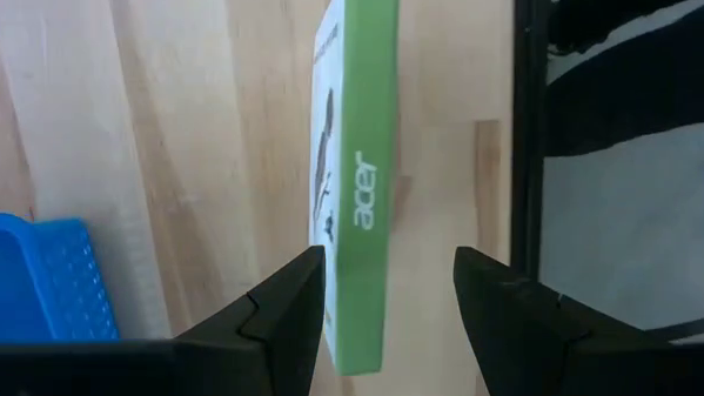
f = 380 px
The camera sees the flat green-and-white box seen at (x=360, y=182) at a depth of 10.0 centimetres.
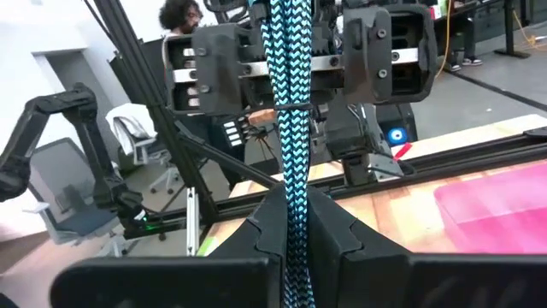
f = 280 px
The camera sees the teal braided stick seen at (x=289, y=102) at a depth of 8.7 centimetres.
